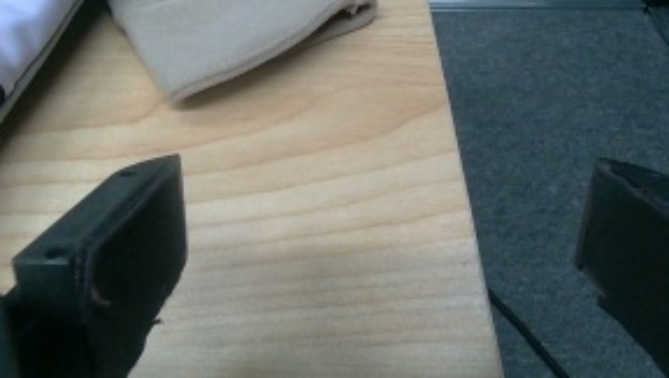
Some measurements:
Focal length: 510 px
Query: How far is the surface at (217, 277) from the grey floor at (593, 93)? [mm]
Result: The Euclidean distance from the surface at (217, 277) to the grey floor at (593, 93) measures 1089 millimetres.
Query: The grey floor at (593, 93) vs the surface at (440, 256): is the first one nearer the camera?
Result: No
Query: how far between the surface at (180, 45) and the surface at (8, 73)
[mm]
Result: In the real scene, the surface at (180, 45) and the surface at (8, 73) are separated by 52 millimetres, point to point.
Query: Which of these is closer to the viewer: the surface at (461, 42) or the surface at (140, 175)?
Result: The surface at (461, 42) and the surface at (140, 175) differ in depth, and the closer of them is the surface at (140, 175).
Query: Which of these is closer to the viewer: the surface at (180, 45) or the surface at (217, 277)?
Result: Comparing the surface at (180, 45) and the surface at (217, 277), the smaller distance from the camera belongs to the surface at (217, 277).
